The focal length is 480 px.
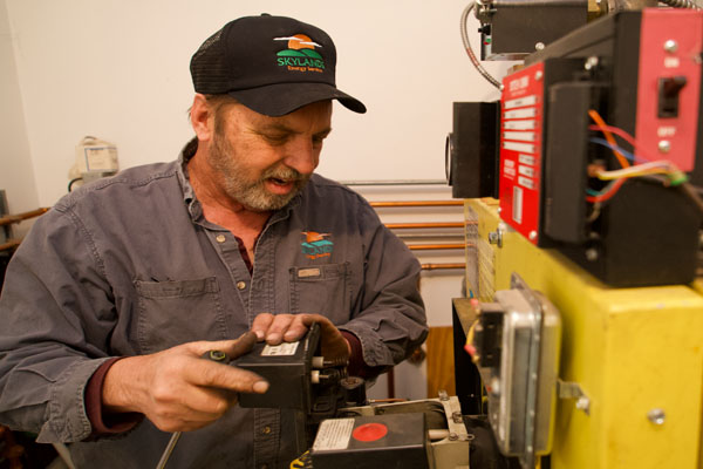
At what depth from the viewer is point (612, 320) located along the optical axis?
0.42 metres

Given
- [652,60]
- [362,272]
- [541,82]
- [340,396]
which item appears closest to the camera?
[652,60]

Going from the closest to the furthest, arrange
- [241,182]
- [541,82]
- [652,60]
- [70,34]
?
[652,60], [541,82], [241,182], [70,34]

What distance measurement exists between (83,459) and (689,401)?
1.12 m

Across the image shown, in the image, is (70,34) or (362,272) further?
(70,34)

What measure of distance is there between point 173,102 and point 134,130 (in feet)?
0.69

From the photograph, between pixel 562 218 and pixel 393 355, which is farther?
pixel 393 355

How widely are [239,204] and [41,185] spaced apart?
1465 mm

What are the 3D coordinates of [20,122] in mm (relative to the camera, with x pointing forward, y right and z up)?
(2016, -1385, 468)

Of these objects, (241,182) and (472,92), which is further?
(472,92)

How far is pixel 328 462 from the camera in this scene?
22.5 inches

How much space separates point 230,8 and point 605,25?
1.83m

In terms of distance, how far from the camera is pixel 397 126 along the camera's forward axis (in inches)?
79.7

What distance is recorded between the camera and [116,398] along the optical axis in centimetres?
80

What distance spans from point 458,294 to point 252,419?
1.32 meters

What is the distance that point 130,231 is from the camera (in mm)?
1053

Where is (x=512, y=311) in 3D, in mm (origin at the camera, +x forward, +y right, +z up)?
(481, 161, -77)

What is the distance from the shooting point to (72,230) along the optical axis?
999 mm

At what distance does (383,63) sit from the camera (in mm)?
1980

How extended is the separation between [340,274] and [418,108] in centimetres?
108

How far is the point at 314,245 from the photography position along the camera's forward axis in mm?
1185

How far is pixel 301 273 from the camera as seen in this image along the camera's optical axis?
115 cm

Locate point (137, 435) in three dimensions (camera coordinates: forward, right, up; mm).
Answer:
(1014, -450, -423)
